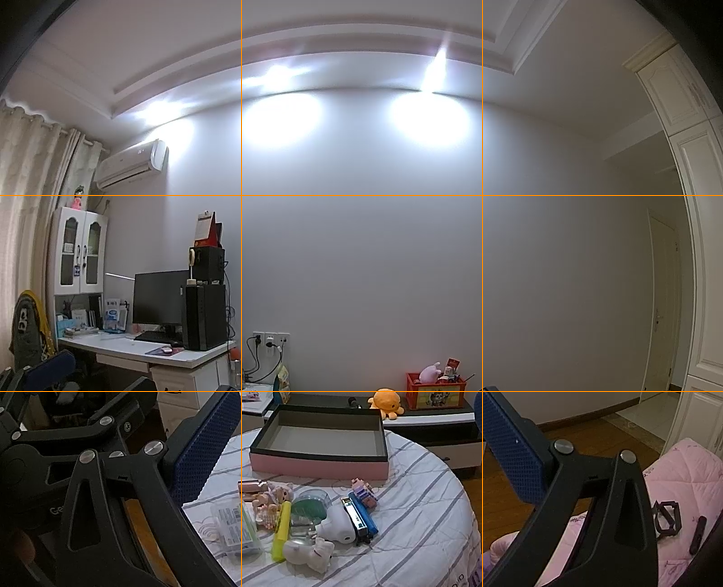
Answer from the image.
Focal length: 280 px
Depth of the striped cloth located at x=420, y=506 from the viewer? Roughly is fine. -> 0.4 meters.
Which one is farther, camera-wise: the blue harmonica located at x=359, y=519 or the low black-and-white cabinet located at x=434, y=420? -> The low black-and-white cabinet.
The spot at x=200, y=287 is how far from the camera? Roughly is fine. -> 1.3 meters.
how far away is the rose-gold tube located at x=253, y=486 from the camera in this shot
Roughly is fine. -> 0.4 meters.
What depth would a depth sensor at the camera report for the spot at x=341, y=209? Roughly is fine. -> 1.6 meters.
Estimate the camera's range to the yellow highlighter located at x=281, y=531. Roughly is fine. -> 0.3 meters.
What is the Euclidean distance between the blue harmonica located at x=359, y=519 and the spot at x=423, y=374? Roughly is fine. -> 1.3 meters.
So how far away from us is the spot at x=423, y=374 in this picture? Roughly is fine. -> 1.5 meters.
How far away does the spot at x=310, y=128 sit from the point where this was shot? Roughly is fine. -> 1.6 meters.
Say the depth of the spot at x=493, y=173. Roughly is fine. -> 1.6 meters.
